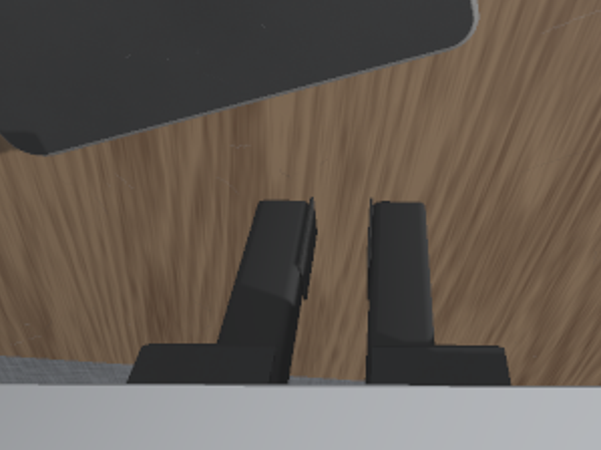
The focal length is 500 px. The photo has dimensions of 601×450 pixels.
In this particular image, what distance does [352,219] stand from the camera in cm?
20.6

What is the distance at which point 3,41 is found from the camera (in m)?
0.157

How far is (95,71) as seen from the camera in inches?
6.30

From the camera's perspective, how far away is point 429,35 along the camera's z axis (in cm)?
13.4

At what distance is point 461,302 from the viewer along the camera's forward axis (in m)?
0.238

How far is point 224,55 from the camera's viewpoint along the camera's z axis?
0.490 ft

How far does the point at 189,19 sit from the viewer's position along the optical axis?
0.467ft

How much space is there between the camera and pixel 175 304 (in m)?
0.259

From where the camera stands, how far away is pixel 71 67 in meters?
0.160

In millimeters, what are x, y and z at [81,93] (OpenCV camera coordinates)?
(-67, -42, 167)
